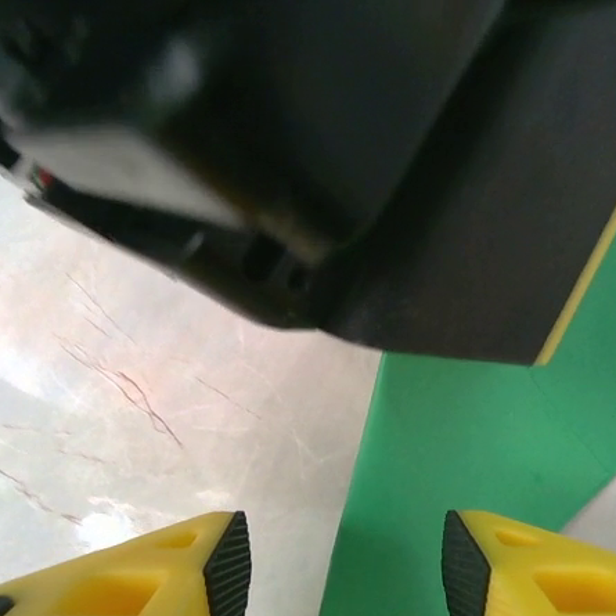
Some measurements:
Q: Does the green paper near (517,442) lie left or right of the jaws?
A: Right.
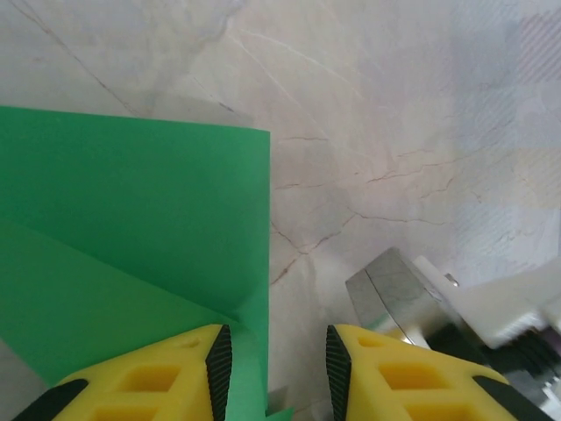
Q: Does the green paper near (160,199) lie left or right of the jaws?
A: Left.
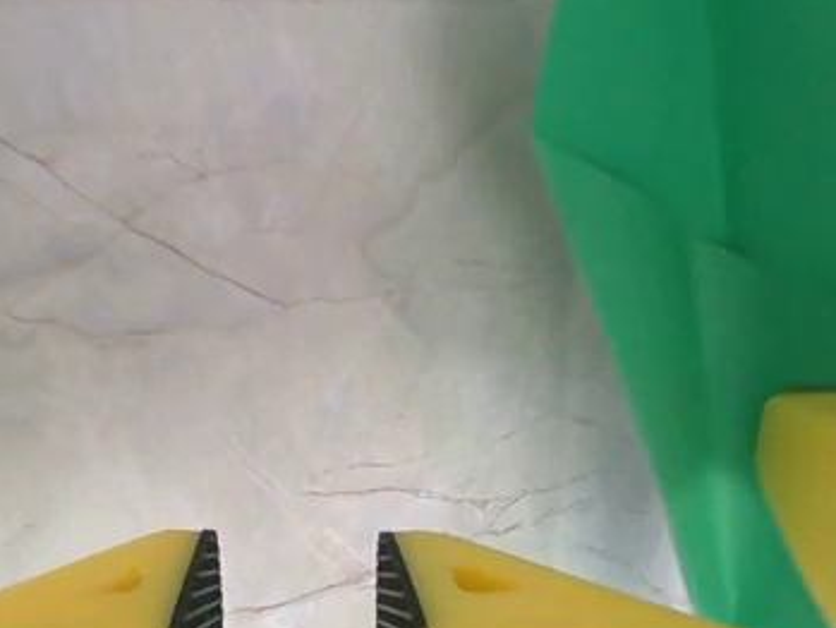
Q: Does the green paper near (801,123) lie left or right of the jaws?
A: Right.
